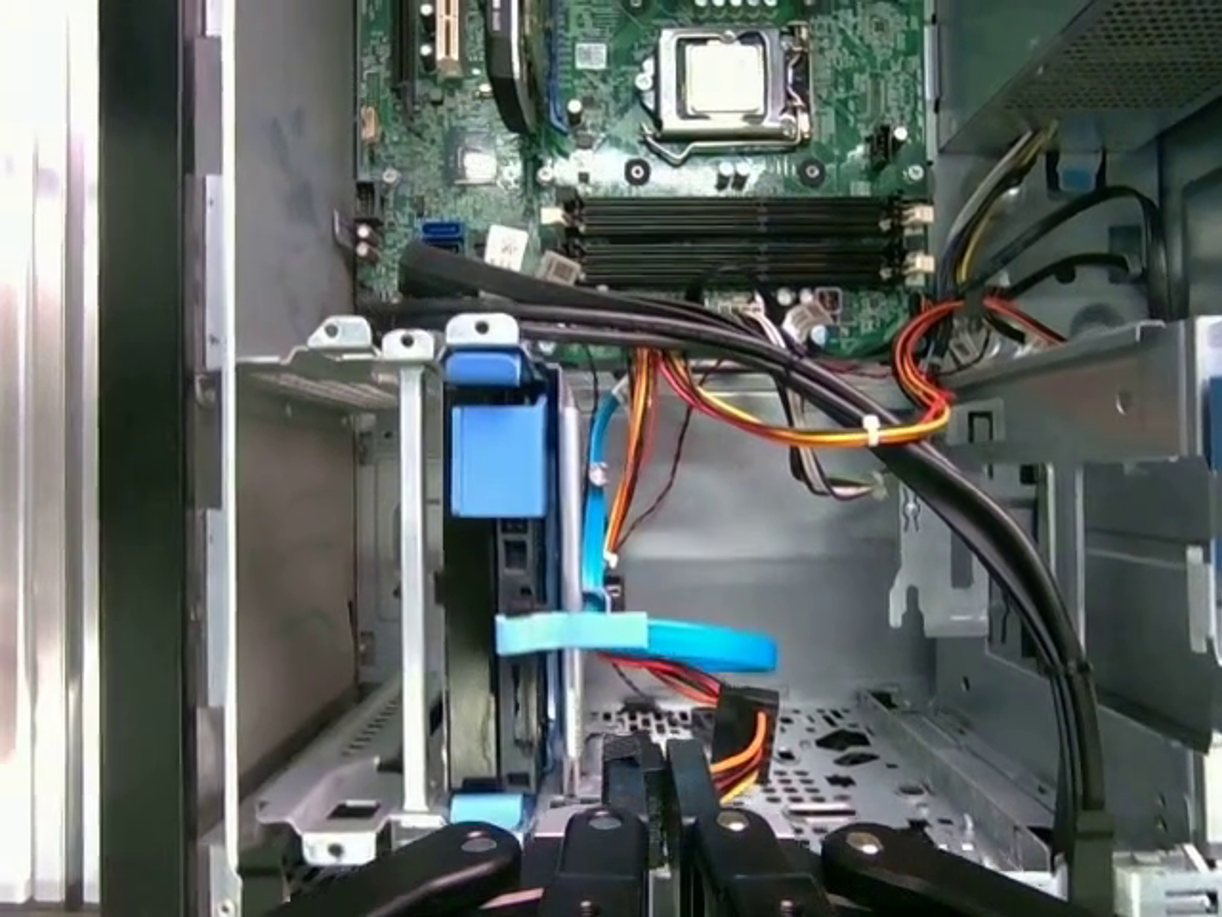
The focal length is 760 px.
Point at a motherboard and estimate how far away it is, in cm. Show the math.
Pixel: (715, 151)
Edges: (358, 178), (927, 178)
Span in the image = 927 - 358 = 569 px
True span ≈ 24.2 cm
Depth = focal length × true span / span in the image = 760 × 24.2 / 569 = 32.3 cm
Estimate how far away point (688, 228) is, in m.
0.314
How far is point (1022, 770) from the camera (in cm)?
25.4
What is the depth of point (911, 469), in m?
0.238
